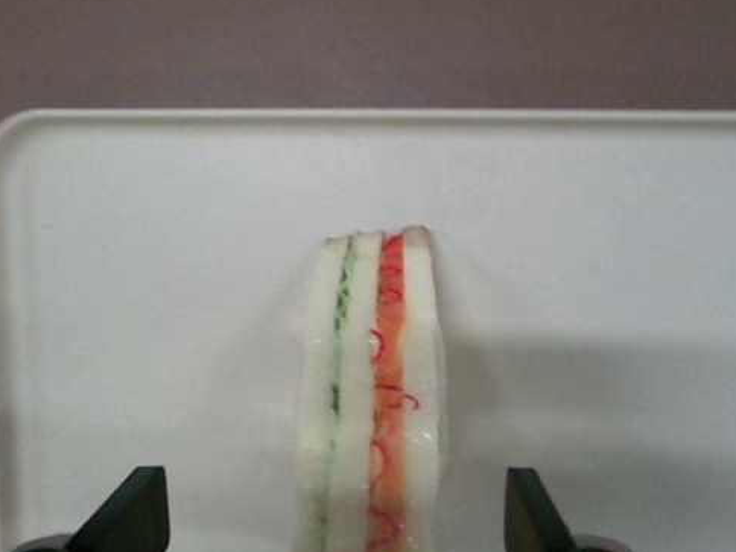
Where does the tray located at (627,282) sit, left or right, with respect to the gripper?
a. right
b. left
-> a.
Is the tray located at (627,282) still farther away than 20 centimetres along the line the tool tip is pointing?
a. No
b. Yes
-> a.
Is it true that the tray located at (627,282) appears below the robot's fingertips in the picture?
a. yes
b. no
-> b.
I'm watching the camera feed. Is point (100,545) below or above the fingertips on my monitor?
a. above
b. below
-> b.
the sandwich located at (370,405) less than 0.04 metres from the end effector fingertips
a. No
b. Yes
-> b.
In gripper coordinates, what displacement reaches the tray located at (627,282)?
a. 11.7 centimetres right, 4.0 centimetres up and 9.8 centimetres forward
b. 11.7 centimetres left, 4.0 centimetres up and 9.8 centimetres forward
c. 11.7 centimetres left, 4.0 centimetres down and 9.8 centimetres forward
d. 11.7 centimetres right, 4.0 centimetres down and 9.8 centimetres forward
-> a.
